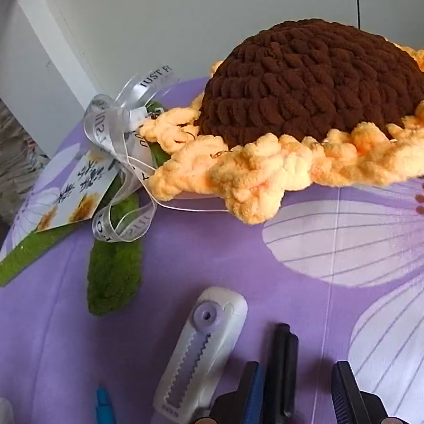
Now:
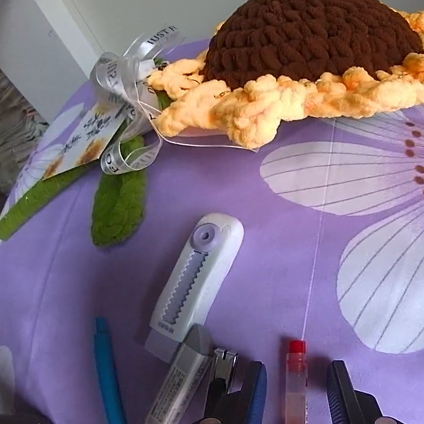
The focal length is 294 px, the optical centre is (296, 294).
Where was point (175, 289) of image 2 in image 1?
[178, 371]
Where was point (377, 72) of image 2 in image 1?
[388, 126]
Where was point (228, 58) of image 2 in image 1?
[225, 111]
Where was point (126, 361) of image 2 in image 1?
out of view
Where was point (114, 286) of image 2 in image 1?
[114, 356]
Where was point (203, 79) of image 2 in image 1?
[198, 131]
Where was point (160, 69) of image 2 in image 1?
[153, 118]
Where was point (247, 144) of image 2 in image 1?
[249, 220]
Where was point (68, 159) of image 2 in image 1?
[61, 212]
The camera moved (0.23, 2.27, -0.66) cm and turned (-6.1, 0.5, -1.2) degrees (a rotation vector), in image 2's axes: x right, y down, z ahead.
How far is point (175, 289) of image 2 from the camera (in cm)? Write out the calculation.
Match in image 1: (178, 371)
Lens distortion: too large to triangulate
Estimated depth: about 13.1 cm
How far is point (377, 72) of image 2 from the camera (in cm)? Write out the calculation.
Match in image 1: (388, 126)
Lens distortion: too large to triangulate
Estimated depth: about 10.8 cm
